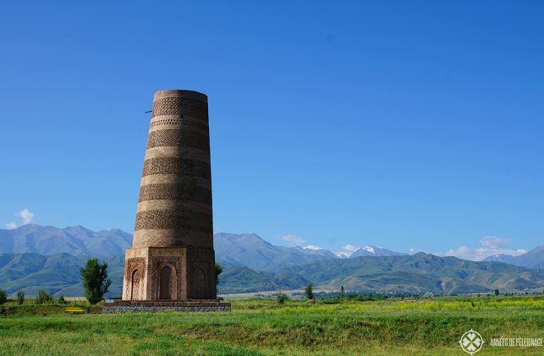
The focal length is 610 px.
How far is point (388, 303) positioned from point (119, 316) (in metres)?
39.5

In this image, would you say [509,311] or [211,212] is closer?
[509,311]

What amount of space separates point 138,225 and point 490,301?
34671 millimetres

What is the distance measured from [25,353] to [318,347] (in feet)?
44.7

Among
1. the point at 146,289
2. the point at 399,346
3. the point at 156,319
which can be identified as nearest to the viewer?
the point at 399,346

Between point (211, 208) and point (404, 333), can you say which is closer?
point (404, 333)

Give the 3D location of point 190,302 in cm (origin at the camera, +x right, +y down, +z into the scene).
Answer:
(-609, 933, 4550)

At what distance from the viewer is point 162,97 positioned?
173 feet

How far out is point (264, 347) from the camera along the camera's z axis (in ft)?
98.4

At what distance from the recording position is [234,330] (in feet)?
107

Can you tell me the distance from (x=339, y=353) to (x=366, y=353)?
128cm

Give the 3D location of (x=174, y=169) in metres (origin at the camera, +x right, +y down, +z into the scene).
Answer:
(-8.07, -0.70, 50.34)

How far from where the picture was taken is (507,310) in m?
41.2

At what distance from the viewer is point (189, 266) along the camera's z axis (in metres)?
48.4

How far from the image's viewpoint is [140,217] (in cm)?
5072

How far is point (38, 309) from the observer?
5019 centimetres

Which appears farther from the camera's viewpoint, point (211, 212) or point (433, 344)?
point (211, 212)

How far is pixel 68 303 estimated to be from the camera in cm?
5962

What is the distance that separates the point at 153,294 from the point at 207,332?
16.4 metres

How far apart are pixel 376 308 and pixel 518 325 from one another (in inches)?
630

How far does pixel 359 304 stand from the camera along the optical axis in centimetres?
6344

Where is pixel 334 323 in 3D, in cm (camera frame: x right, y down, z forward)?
(349, 810, 3378)

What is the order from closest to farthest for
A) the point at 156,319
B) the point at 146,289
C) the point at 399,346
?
1. the point at 399,346
2. the point at 156,319
3. the point at 146,289
